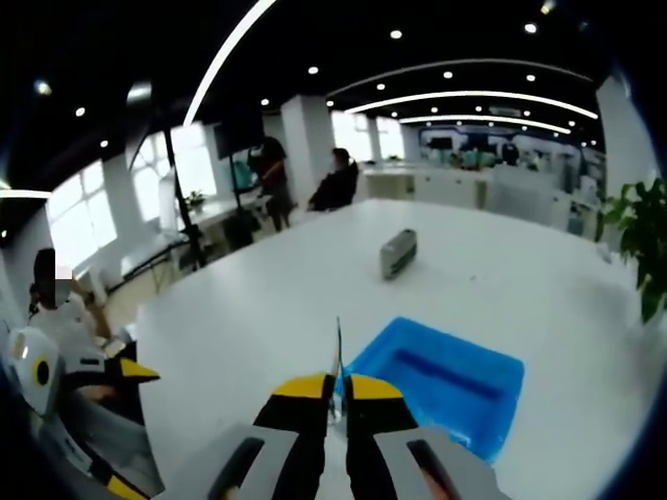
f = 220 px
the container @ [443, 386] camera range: 0.21 m.
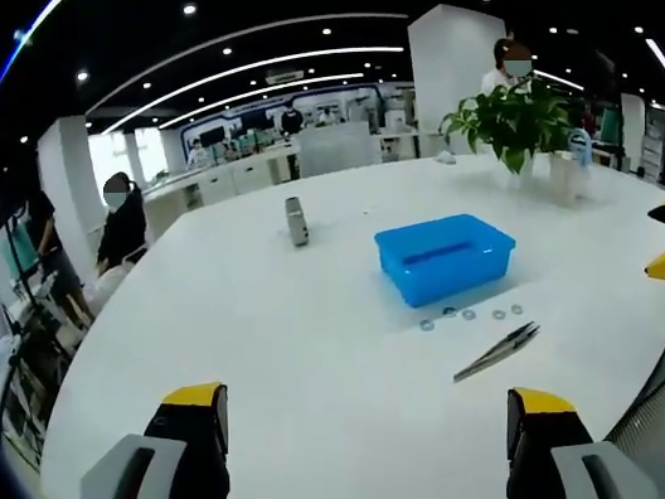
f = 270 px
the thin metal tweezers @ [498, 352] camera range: 0.22 m.
